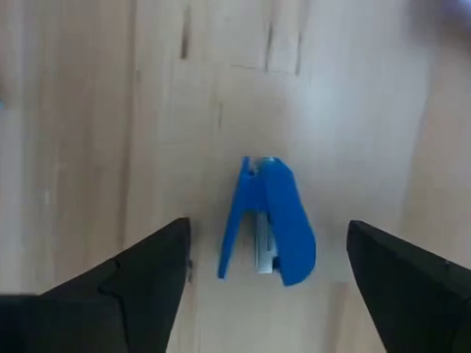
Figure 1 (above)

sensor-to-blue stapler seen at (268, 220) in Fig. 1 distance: 98 mm
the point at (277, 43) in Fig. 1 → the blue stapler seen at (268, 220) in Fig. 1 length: 57 mm
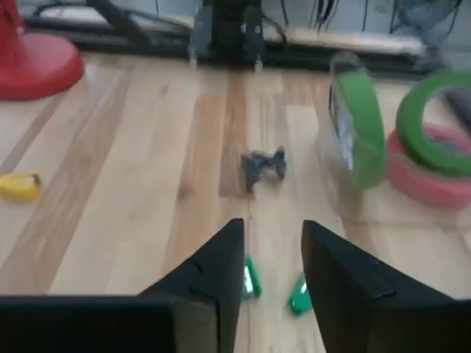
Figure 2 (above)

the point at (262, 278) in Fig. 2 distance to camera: 281 mm
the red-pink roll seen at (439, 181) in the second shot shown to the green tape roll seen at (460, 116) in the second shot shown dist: 209 mm
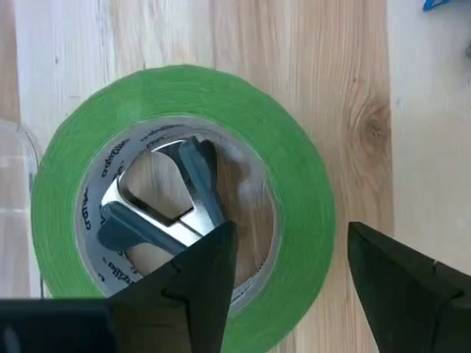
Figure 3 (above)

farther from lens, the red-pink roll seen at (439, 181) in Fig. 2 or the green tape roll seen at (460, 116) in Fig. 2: The green tape roll
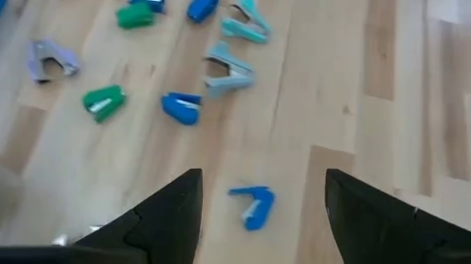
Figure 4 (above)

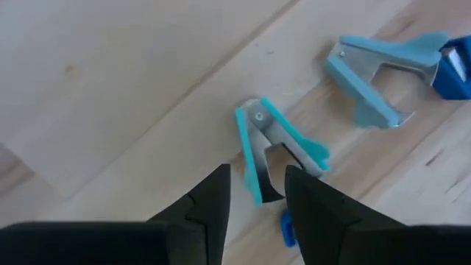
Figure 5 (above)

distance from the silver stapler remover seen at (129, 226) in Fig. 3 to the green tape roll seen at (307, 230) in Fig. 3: 68 mm
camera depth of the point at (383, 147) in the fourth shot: 345 mm
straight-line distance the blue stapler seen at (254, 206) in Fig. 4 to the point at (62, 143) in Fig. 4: 191 mm
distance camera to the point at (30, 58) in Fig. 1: 100 mm
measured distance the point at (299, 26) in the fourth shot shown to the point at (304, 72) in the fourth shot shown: 63 mm
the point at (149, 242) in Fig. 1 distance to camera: 85 mm
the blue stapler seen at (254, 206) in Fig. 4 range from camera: 296 mm
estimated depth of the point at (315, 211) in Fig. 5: 72 mm
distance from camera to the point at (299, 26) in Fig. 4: 387 mm
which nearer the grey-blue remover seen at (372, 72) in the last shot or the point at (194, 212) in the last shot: The point at (194, 212) in the last shot
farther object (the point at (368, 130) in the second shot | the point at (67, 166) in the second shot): The point at (67, 166) in the second shot
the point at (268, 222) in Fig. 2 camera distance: 323 mm
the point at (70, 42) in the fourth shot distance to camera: 345 mm
